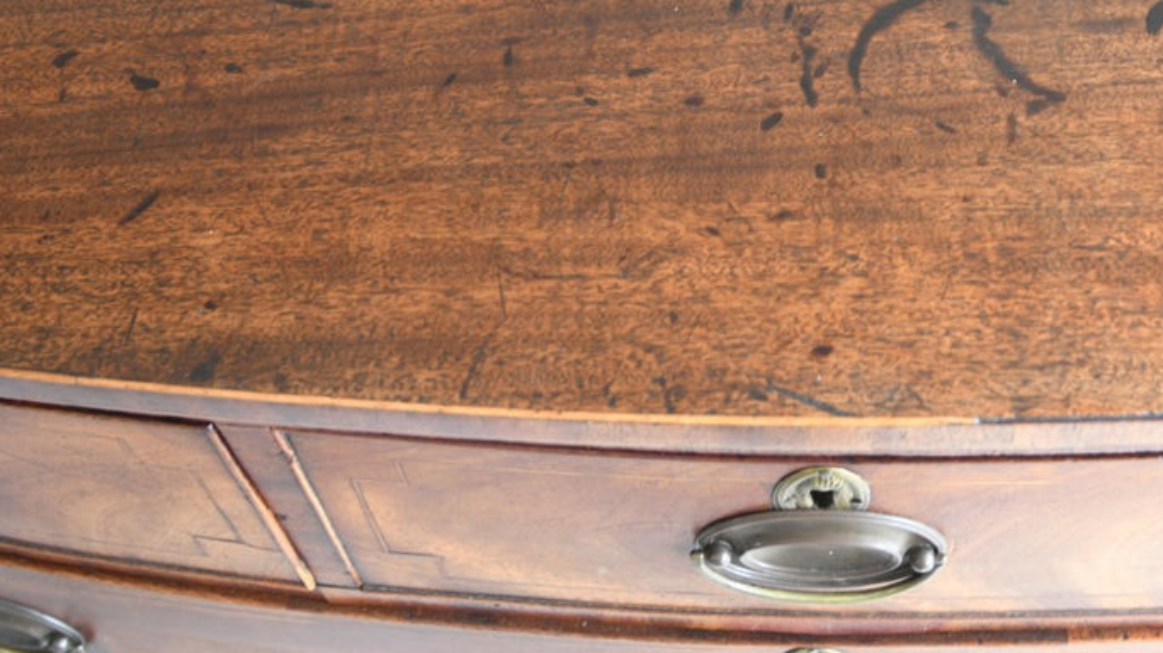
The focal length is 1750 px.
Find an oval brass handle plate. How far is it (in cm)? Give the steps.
Pixel: (818, 553)
Edges: (694, 551), (946, 556)
Apparent size = sqrt((946 - 694)^2 + (556 - 551)^2) = 252 px
Real size ≈ 9.4 cm
Distance from the camera = focal length * real size / apparent size = 1750 * 9.4 / 252 = 65.3 cm
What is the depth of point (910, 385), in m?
0.57
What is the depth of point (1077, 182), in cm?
61.7
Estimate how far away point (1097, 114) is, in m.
0.64
